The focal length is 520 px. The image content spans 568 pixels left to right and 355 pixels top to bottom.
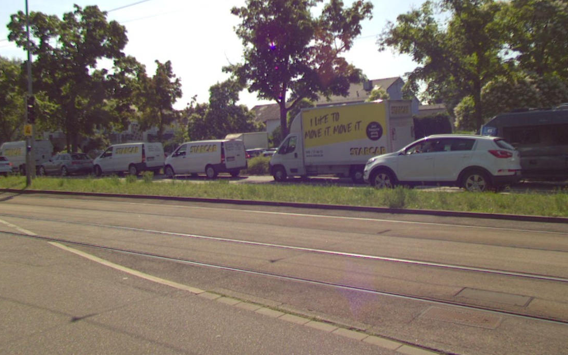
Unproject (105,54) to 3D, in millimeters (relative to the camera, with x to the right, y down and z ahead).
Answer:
(-12686, -8459, 36127)

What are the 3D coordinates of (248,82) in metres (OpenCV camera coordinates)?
(-1.80, -4.70, 26.09)

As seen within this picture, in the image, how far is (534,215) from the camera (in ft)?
30.7

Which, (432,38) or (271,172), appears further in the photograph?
(271,172)

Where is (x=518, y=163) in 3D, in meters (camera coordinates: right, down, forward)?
(5.75, -0.35, 12.67)

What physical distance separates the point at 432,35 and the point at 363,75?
5127mm

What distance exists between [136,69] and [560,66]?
3172 centimetres

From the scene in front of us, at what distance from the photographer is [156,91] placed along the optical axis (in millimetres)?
32200

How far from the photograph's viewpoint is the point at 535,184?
1294cm

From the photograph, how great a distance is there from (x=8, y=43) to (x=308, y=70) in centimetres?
2575

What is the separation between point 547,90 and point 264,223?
31918mm

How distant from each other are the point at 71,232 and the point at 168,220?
203 cm

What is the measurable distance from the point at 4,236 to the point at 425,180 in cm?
1017

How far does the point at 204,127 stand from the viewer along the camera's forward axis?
6011cm

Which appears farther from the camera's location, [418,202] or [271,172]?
[271,172]

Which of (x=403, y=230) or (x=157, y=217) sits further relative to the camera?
(x=157, y=217)

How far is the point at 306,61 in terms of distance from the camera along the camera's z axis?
83.9ft

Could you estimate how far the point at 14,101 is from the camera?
132 feet

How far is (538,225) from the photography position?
8902 mm

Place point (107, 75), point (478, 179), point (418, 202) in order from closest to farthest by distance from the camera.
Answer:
point (418, 202)
point (478, 179)
point (107, 75)

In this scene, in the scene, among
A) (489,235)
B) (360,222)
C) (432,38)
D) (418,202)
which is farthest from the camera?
(432,38)

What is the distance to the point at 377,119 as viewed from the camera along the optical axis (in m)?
19.6

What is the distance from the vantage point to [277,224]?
402 inches
